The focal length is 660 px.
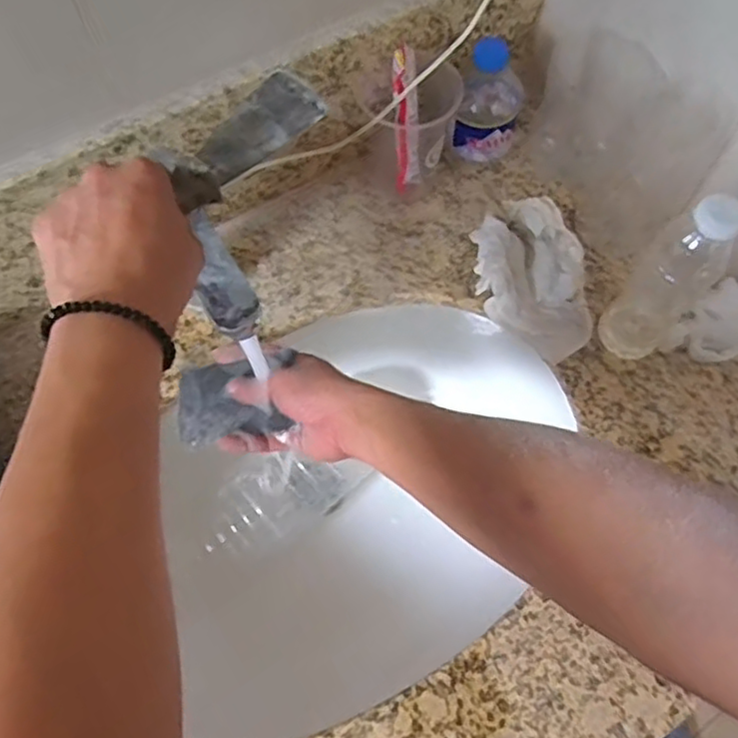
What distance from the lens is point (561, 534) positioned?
32.9 centimetres

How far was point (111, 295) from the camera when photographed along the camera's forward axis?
13.64 inches

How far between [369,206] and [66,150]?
0.290 m

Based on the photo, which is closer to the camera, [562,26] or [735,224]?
[735,224]

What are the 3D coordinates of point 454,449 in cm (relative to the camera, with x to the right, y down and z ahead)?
(5.3, 5.0, 40.7)

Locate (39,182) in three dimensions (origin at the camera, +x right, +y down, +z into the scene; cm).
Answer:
(-25.0, -14.2, 51.2)

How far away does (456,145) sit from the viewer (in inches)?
26.67

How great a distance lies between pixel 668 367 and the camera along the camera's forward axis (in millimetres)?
601

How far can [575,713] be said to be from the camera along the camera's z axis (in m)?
0.478

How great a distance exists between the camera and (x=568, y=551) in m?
0.325

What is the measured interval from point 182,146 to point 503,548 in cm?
41.7

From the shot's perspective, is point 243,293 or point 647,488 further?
point 243,293

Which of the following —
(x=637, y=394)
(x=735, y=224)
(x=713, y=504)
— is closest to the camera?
(x=713, y=504)

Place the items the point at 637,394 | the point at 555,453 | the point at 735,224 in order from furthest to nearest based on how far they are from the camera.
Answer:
the point at 637,394
the point at 735,224
the point at 555,453

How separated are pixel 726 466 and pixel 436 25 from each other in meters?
0.474

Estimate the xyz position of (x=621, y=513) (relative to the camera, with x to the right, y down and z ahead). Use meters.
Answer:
(0.120, 0.069, 0.308)

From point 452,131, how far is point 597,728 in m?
0.547

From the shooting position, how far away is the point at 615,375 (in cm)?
59.9

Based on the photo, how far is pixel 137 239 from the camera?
0.358m

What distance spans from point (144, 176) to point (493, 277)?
332mm

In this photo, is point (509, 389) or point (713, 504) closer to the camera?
point (713, 504)

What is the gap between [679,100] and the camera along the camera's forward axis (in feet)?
1.952

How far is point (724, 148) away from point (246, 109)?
16.40 inches
